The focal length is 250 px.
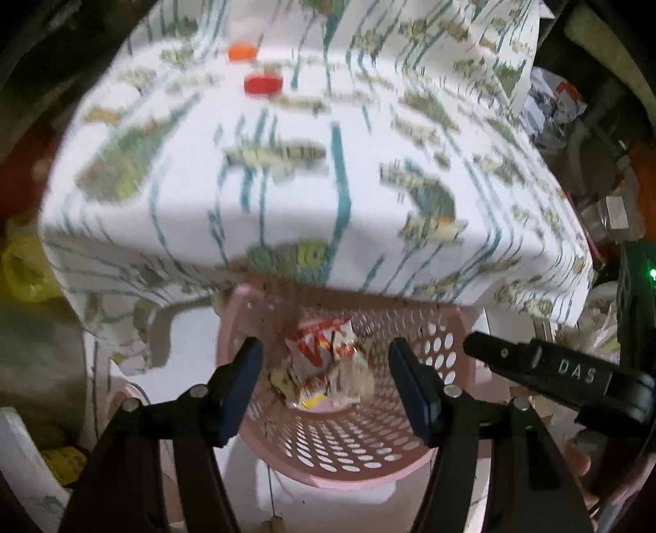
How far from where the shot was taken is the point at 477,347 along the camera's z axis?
0.467 ft

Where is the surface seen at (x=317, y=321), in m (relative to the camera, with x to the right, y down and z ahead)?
(-0.013, 0.069, 0.381)

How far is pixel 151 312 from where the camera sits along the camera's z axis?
0.886ft

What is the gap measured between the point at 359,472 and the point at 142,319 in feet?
0.98

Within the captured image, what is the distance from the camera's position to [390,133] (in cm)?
14.8

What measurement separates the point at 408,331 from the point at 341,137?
27.0cm

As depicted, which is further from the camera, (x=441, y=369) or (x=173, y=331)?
(x=173, y=331)

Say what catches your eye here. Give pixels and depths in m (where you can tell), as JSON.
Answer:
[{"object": "white patterned cloth", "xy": [286, 197], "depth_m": 0.105}, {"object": "pink perforated basket", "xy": [434, 349], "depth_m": 0.272}, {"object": "red cap", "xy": [262, 83], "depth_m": 0.137}, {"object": "orange cap", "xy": [242, 52]}]

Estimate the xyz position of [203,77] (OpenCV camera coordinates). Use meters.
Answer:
(-0.106, -0.171, 0.146)

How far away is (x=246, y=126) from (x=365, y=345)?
0.35 m

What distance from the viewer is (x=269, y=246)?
0.388 ft

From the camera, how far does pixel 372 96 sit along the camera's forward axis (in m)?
0.17

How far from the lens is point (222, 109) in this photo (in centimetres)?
12.6

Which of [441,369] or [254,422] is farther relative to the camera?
[441,369]

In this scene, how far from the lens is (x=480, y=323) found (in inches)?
19.26

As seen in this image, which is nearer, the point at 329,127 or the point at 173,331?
the point at 329,127

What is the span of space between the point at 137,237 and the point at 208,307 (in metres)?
0.33

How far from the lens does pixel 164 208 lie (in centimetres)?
9.3
